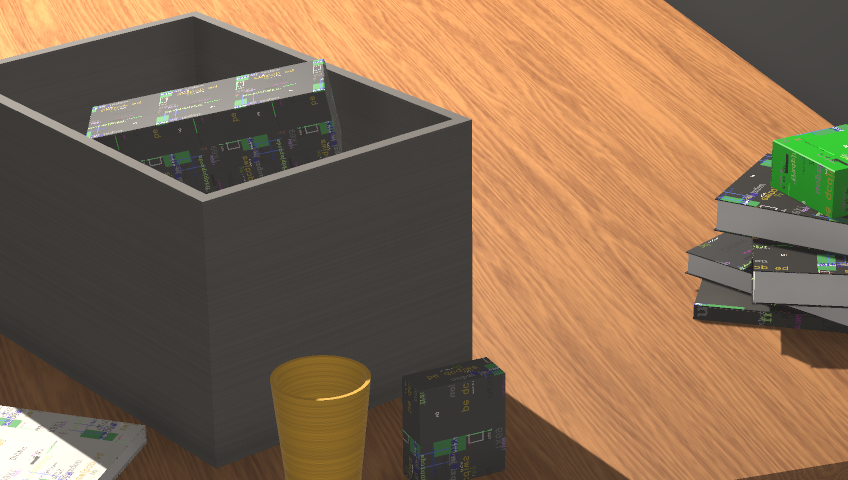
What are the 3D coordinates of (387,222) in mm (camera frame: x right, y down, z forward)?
(-28, -14, 1814)

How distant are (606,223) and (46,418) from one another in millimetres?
630

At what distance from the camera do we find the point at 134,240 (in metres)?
1.778

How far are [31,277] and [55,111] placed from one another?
0.176 m

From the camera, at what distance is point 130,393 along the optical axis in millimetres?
1847

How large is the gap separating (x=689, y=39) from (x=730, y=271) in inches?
28.81

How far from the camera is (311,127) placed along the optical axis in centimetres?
185.1

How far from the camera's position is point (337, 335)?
1.815 m

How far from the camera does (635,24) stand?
277.0 centimetres

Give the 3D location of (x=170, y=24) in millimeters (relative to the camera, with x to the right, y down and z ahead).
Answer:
(-227, -193, 2081)

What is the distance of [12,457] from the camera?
1.761 metres

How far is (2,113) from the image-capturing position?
189.0 centimetres

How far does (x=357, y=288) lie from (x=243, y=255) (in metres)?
0.122

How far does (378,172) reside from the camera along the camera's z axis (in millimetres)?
1792

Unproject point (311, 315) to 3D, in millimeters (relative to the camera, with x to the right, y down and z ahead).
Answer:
(-87, 58, 1791)

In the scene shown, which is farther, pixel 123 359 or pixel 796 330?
pixel 796 330

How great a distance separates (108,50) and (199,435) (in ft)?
1.399

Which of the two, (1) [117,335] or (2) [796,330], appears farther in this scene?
(2) [796,330]

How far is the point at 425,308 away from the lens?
187.0cm

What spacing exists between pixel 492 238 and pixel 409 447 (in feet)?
1.544
